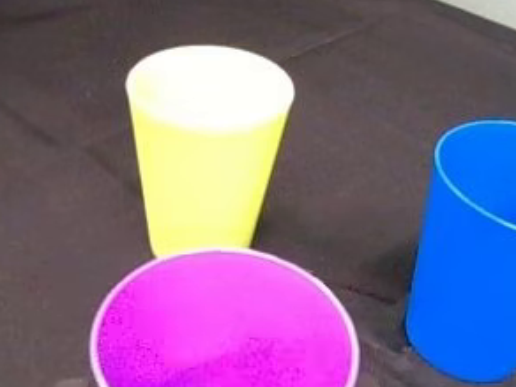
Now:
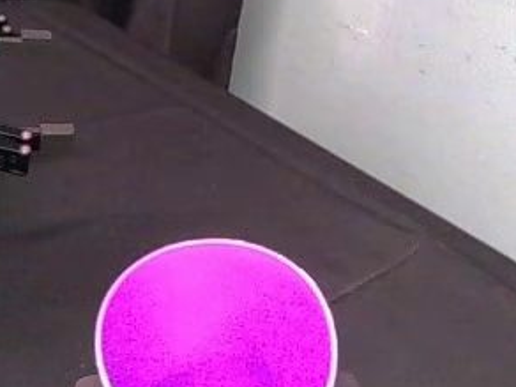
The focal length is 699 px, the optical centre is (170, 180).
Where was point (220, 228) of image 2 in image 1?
[207, 6]
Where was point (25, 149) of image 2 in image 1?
out of view
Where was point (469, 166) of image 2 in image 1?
out of view
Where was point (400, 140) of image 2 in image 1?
out of view
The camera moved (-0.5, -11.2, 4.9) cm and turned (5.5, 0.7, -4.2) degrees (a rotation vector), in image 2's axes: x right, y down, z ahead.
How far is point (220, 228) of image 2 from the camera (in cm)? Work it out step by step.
Same point in image 1: (207, 6)
Lens distortion: small
With the camera's turn undone = (207, 6) rotated by (-5.5, -0.7, 4.2) degrees = (208, 79)
Parallax in y = 79 - 228 = -149 px
Pixels from centre = 79 - 180 = -101 px
Depth = (focal length × move down - pixels from centre × move ahead) / parallax = (699 × (-11.2) - (-101) × 4.9) / (-149) = (-7828.8 - (-494.9)) / (-149) = -7333.9 / (-149) = 49.2 cm
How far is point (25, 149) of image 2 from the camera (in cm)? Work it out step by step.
Same point in image 1: out of view, so can't triangulate
Depth ≈ 36.0 cm
